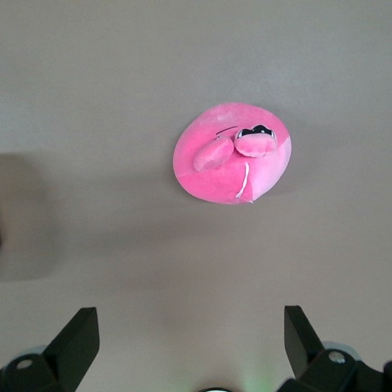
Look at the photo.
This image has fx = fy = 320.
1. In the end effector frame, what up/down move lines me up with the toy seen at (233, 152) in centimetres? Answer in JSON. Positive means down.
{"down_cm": -8.9}
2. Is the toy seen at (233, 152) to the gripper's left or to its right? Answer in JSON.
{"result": "right"}
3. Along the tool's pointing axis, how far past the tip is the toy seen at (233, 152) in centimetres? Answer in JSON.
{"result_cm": 28.0}
